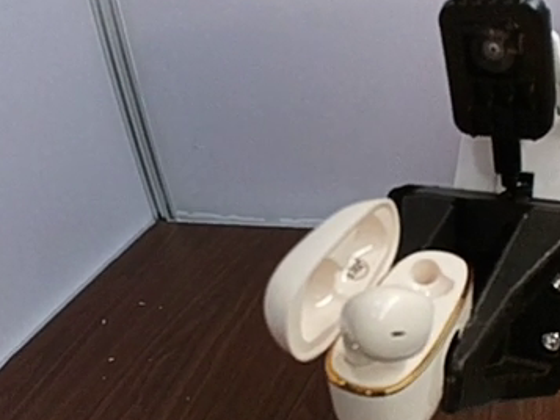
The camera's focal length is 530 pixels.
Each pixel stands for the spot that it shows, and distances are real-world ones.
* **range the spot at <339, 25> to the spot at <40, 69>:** 447 mm
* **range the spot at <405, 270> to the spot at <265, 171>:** 728 mm
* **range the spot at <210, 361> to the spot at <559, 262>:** 484 mm
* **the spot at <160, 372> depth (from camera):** 573 mm
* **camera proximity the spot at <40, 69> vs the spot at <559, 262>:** the spot at <559, 262>
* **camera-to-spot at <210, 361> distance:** 574 mm
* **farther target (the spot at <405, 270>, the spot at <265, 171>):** the spot at <265, 171>
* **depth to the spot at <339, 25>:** 693 mm
